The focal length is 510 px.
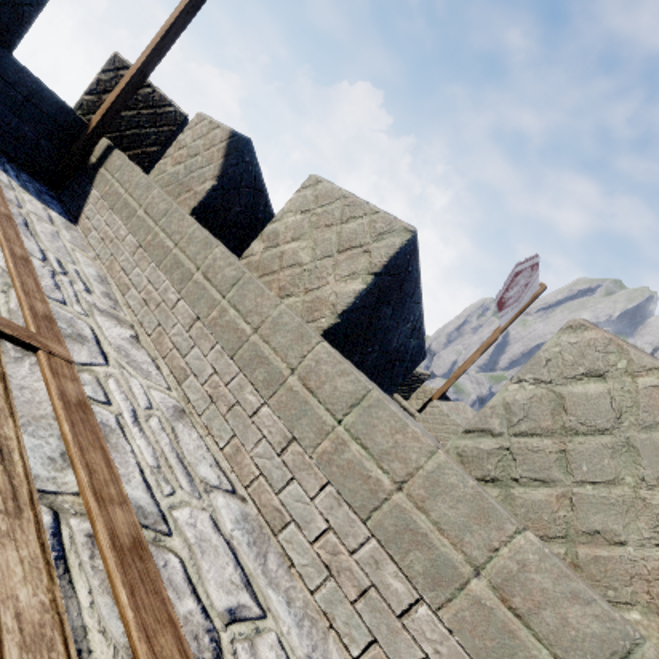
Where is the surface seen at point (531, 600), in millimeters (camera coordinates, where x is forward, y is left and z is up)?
(2102, -806, -1105)

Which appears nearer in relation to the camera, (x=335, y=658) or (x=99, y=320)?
(x=335, y=658)

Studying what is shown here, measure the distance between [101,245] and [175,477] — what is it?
12.5ft

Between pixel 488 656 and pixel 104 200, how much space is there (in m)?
5.82

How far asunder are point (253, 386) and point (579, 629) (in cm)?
217

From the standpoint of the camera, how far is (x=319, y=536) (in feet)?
8.77

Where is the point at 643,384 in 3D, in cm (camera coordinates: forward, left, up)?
(256, -143, -27)

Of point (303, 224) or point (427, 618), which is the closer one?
point (427, 618)

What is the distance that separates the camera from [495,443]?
9.01ft

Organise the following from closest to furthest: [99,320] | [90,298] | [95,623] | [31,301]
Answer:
[95,623]
[31,301]
[99,320]
[90,298]

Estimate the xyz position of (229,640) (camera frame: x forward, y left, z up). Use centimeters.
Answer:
(178, 38, -116)

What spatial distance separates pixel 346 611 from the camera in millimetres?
2421

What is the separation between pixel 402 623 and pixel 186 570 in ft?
3.41

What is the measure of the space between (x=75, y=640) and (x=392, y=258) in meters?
2.99

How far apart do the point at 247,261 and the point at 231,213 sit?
4.48 ft

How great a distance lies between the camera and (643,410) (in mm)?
2510

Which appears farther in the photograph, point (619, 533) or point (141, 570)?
point (619, 533)

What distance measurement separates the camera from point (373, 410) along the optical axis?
2.86 m

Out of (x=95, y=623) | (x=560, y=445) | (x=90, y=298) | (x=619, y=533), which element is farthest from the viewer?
(x=90, y=298)

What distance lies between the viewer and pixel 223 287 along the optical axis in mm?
4026

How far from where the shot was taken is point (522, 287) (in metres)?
13.7

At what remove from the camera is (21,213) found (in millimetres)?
4626

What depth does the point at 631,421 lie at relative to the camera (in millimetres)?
2512
